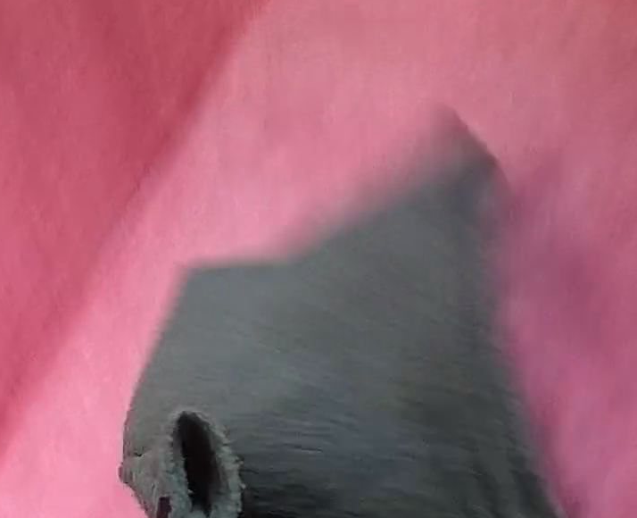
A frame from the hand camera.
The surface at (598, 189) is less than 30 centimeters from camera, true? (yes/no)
Yes
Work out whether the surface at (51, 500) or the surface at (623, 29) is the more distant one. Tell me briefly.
Farther: the surface at (51, 500)
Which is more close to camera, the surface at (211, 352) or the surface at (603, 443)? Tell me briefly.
the surface at (603, 443)
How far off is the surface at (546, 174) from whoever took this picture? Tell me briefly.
Close to 17.7 centimeters.
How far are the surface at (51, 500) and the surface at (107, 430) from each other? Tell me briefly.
Looks like 7.0 centimeters.
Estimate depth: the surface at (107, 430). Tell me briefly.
The surface at (107, 430) sits about 34.2 centimeters away.
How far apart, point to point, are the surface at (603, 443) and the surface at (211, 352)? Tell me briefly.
That's roughly 9.6 centimeters.
